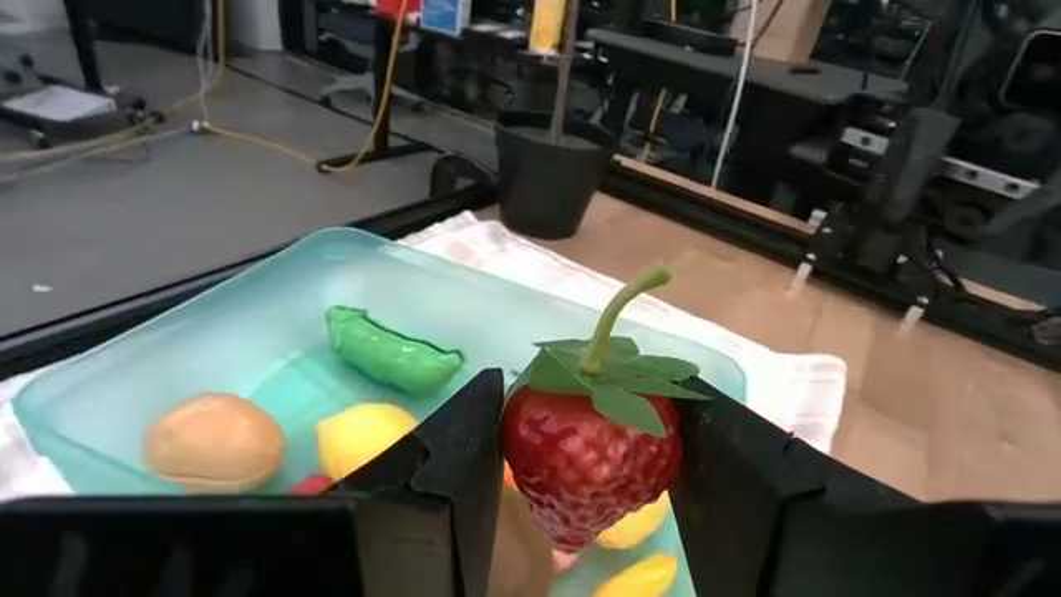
Out of the green pod and the lemon, which is closer in?
lemon
gripper aperture needed for the green pod, in inches? Leave out the unit.
1.1
Not the pixel distance, the real one: how far is the red toy strawberry located at x=579, y=461 from the green pod located at x=390, y=345, in inches? Leave out the unit.
9.3
I'd like the distance from the camera to the red toy strawberry. (Unit: inches) Leave out the unit.
3.3
